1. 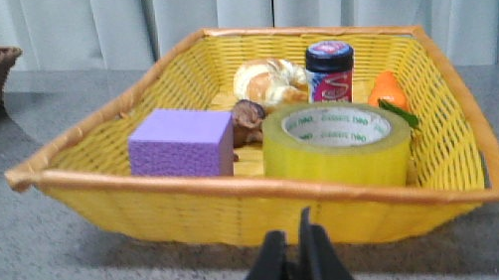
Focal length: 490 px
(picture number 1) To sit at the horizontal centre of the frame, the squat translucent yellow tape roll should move left.
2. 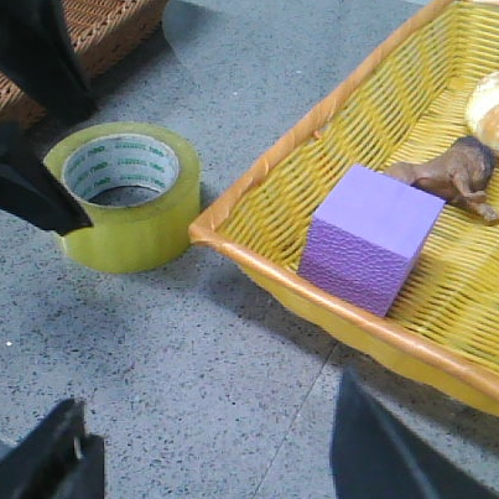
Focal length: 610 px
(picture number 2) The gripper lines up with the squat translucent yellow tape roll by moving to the left.
